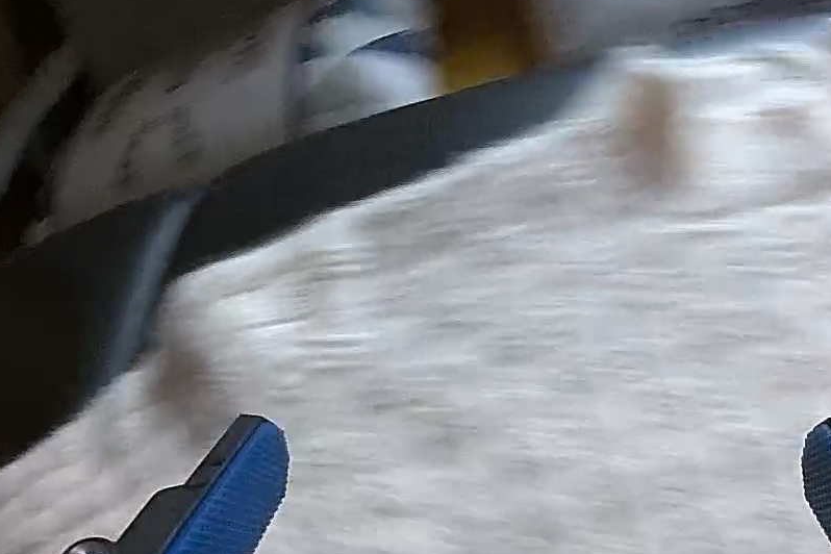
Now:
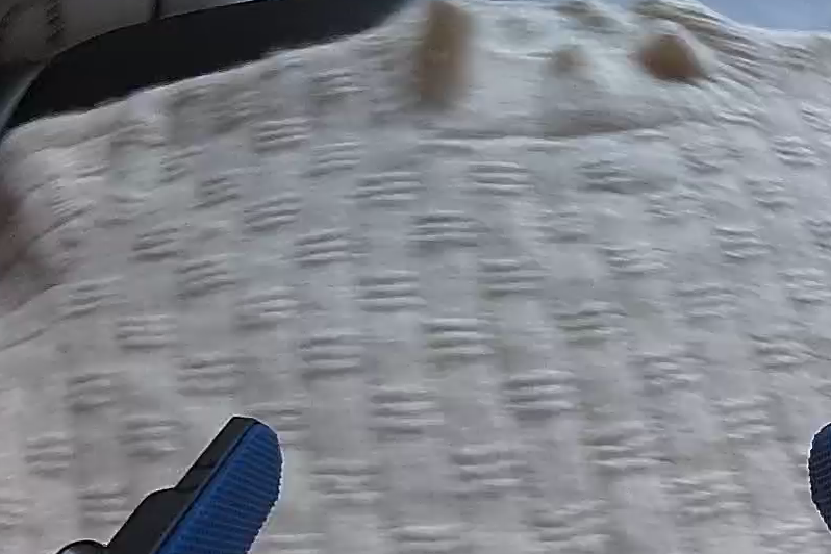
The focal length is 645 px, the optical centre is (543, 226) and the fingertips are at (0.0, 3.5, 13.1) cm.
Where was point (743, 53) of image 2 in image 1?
out of view
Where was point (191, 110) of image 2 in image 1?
[394, 232]
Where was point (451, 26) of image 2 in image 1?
[661, 102]
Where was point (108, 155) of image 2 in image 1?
[304, 295]
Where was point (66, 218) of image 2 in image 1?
[265, 372]
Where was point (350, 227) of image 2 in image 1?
[600, 338]
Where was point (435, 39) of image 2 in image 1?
[647, 117]
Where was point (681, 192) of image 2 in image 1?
out of view
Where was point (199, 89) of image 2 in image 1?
[399, 206]
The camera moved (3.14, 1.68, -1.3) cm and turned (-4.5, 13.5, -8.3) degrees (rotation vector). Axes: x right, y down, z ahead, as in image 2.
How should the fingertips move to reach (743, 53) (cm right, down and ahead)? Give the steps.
In image 1: out of view, so can't triangulate
Depth ≈ 26.0 cm
Right of the camera ≈ 8.6 cm
Down from the camera ≈ -7.4 cm
From the fingertips = (right, down, depth) - fingertips = (8.6, -7.4, 26.0) - (0.0, 3.5, 13.1) = (8.6, -10.9, 12.9) cm
Between the fingers? no
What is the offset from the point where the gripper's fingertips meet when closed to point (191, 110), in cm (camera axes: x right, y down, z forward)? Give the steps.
In image 1: (394, 232)
Lens distortion: too large to triangulate
Depth ≈ 21.9 cm
Right of the camera ≈ -13.6 cm
Down from the camera ≈ -4.5 cm
From the fingertips = (right, down, depth) - fingertips = (-13.6, -4.5, 21.9) - (0.0, 3.5, 13.1) = (-13.6, -8.0, 8.8) cm
Between the fingers? no
